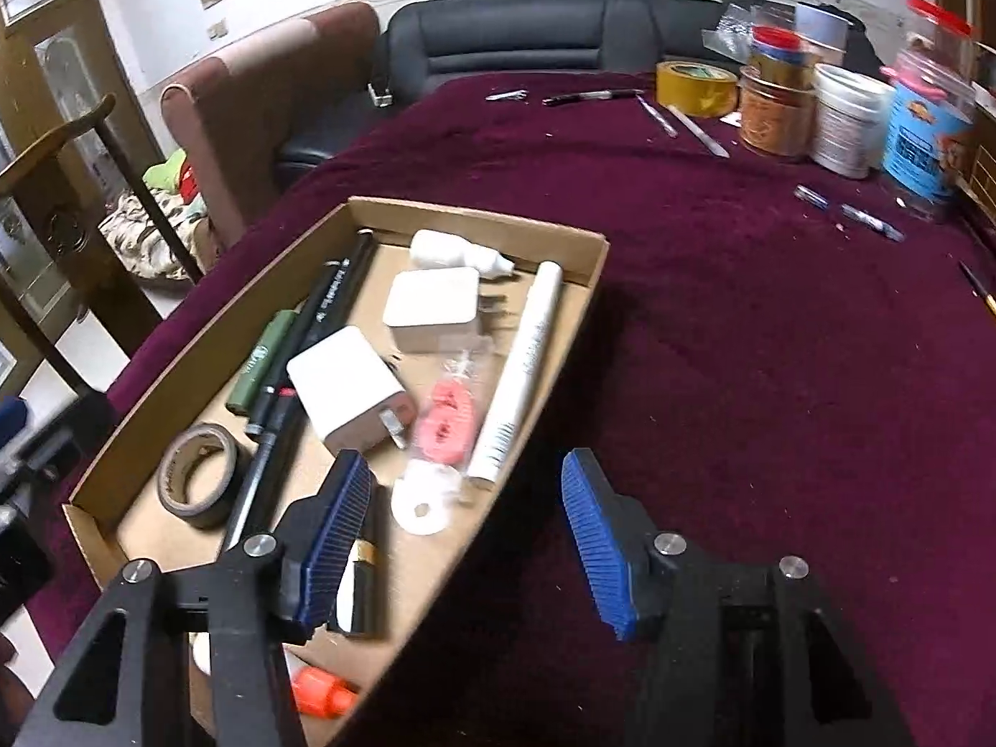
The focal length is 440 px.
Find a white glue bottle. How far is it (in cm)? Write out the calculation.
Position in the image: (432, 250)
Edges: (410, 246), (513, 263)
Span in pixels = sqrt((513 - 410)**2 + (263 - 246)**2) = 104 px
True span ~ 6.6 cm
Distance = focal length * true span / span in pixels = 440 * 6.6 / 104 = 27.9 cm
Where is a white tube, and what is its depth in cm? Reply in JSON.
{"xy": [500, 429], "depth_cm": 19.2}
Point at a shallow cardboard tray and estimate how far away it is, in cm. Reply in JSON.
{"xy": [117, 519], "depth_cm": 19.7}
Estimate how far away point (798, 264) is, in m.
0.243
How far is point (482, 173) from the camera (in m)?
0.385
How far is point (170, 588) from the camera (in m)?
0.063
